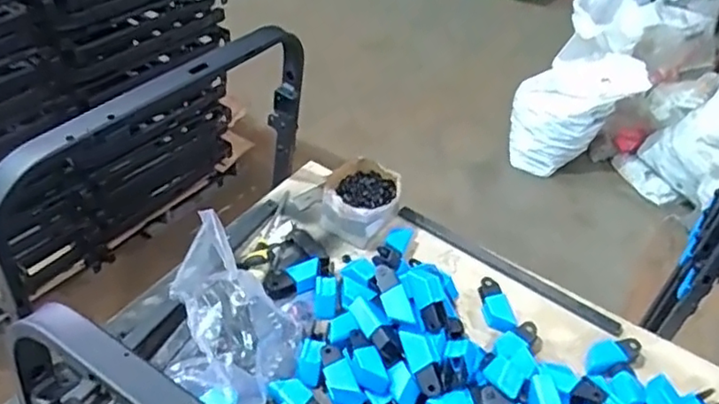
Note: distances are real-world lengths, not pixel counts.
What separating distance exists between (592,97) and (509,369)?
1.861 meters

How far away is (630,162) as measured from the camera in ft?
8.409

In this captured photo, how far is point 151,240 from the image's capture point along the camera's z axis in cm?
207.9

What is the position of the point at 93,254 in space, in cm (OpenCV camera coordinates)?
(-77.0, 15.2, 177.3)

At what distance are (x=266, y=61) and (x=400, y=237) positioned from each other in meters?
1.409

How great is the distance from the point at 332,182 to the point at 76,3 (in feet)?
2.700

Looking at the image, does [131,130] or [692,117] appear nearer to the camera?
[131,130]

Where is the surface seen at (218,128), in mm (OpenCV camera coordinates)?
(-449, -235, 1949)

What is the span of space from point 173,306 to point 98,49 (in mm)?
878

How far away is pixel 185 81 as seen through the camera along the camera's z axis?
739 millimetres

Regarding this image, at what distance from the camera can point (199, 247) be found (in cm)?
86.1

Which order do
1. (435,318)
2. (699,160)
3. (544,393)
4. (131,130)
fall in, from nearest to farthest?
(544,393), (435,318), (131,130), (699,160)

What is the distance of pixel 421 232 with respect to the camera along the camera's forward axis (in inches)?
39.92

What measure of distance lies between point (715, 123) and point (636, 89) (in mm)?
307

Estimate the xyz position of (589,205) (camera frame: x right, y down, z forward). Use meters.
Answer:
(0.868, 0.012, 2.315)

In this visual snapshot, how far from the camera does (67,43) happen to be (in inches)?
55.88

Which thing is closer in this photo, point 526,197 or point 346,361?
point 346,361

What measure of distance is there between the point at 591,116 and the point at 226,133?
1.386 metres

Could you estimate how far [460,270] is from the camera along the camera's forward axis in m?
0.949

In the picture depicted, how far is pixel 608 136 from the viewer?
259.2 centimetres

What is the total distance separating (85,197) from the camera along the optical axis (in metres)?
1.657

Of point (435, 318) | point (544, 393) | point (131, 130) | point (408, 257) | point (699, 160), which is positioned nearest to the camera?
point (544, 393)

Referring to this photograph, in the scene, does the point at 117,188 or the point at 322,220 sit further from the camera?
the point at 117,188
